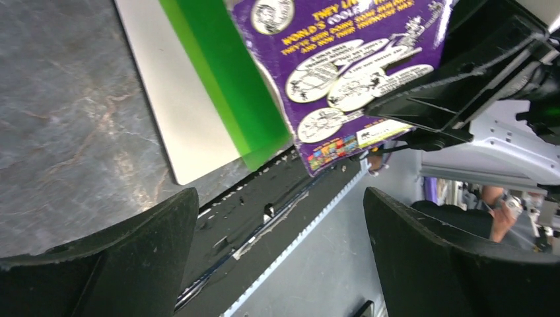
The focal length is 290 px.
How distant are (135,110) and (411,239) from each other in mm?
198

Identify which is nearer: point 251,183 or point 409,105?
point 409,105

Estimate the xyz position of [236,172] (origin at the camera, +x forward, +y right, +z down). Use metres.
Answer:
(0.288, -0.048, 0.013)

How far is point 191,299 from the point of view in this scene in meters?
0.26

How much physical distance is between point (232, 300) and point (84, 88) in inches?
9.52

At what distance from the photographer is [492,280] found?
0.06 m

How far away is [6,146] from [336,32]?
198mm

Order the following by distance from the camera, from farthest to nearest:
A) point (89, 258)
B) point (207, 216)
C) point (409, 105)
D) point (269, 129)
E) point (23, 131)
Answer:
point (269, 129) > point (207, 216) > point (409, 105) > point (23, 131) > point (89, 258)

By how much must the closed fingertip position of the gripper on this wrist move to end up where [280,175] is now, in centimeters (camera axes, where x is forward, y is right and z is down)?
(19.4, -0.2, 0.0)

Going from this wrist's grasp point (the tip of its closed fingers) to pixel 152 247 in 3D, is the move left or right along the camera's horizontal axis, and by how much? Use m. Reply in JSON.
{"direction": "left", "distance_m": 0.043}

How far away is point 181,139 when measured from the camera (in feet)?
0.77

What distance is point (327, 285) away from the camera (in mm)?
465

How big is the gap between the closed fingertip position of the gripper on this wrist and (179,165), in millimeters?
122

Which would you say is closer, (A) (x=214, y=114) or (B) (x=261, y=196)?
(A) (x=214, y=114)

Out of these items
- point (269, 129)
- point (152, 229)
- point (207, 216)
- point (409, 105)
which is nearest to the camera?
point (152, 229)

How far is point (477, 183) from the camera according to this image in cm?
72.5

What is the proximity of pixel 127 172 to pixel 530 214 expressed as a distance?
154.2 centimetres

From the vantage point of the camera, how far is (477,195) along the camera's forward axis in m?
1.41

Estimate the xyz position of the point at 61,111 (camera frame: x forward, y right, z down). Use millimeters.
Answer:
(174, -137, -29)

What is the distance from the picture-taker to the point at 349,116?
24.0 cm

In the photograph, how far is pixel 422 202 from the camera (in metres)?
0.79

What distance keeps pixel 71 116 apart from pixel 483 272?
0.715ft

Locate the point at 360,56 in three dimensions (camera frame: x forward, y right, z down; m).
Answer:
(0.191, 0.051, -0.069)

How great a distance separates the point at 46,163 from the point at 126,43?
0.09 meters

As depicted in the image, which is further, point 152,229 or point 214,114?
point 214,114

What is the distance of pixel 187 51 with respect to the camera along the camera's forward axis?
226 mm

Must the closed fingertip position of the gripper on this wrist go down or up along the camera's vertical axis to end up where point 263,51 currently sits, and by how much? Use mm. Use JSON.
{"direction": "up", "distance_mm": 81}
